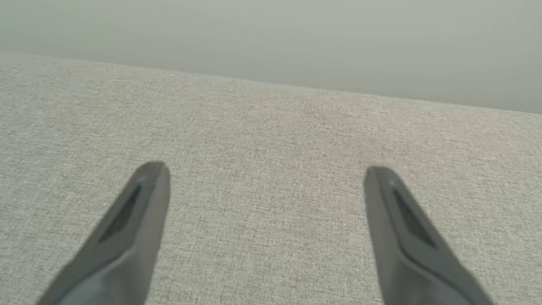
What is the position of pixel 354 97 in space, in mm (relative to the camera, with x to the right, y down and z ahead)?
(69, -46, 412)

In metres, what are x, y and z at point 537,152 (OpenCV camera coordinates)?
(0.195, 0.000, 0.370)

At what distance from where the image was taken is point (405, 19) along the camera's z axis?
21.28 inches

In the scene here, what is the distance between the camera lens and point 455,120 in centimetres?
39.3

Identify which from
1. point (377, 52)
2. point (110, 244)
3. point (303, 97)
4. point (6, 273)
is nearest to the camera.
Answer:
point (110, 244)

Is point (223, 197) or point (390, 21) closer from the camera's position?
point (223, 197)

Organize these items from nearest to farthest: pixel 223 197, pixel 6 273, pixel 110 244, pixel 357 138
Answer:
pixel 110 244, pixel 6 273, pixel 223 197, pixel 357 138

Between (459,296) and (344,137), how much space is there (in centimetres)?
28.0

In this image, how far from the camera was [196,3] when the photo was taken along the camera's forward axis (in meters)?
0.59

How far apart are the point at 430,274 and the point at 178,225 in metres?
0.21

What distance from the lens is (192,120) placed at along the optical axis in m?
0.36

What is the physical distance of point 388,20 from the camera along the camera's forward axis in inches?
21.49

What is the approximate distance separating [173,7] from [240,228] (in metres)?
0.40

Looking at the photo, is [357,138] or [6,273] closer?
[6,273]

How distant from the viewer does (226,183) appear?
30.2 centimetres

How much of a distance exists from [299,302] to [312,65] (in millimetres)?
403

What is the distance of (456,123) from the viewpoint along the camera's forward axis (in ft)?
1.28

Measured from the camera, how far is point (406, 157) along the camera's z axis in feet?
1.13

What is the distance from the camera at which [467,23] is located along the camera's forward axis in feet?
1.74

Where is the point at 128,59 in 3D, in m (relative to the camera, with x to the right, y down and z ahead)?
(-0.195, -0.126, 0.658)

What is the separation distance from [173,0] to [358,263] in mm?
440

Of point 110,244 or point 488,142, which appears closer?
point 110,244

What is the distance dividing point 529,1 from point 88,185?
0.46 metres
